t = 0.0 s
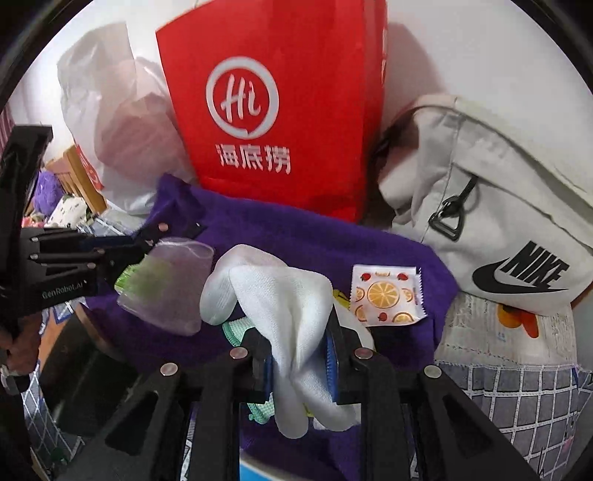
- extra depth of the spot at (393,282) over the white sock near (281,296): 8.6 cm
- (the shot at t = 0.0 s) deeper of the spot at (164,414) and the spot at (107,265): the spot at (107,265)
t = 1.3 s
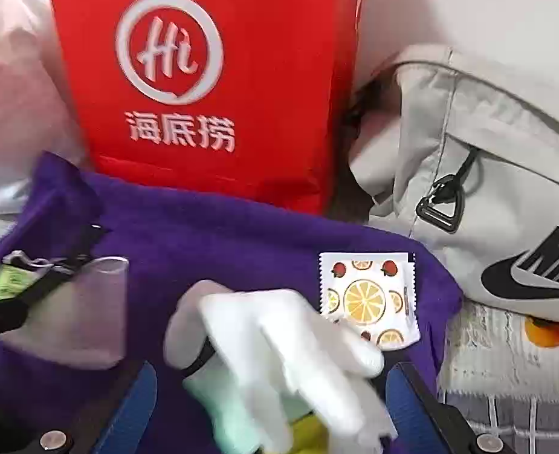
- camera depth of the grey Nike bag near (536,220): 21.1 cm
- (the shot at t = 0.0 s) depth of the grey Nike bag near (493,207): 13.9 cm
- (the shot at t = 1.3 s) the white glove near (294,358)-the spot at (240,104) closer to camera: the white glove near (294,358)
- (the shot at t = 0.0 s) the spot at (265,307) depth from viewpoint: 9.2 cm
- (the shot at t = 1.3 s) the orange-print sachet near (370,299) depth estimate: 22.3 cm
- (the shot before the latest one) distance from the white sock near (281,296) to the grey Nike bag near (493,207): 18.4 cm
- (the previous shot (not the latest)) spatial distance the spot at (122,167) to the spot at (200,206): 13.4 cm
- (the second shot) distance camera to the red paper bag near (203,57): 22.8 cm
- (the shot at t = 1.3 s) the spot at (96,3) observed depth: 21.4 cm
